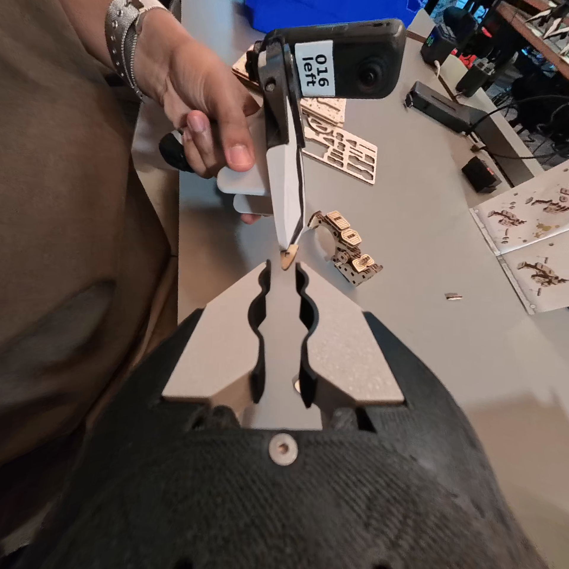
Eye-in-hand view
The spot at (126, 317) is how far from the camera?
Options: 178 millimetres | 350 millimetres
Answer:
178 millimetres
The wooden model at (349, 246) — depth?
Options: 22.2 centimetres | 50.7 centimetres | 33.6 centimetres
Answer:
22.2 centimetres
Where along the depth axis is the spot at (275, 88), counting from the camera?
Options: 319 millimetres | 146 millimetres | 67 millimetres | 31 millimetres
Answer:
146 millimetres
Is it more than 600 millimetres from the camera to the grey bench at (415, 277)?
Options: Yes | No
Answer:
No
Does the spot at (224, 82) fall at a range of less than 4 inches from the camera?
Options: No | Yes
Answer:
No
